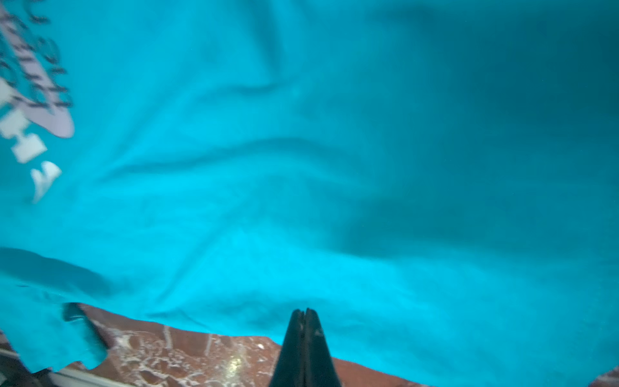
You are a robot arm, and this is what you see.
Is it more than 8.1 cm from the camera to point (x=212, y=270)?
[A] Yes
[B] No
A

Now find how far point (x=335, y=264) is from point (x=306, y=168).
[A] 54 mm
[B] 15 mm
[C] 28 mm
A

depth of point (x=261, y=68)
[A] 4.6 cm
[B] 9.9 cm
B

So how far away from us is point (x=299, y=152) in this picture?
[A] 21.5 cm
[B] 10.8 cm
B

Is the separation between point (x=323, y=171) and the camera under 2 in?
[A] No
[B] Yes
A

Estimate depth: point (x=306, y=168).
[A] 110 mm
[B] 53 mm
A

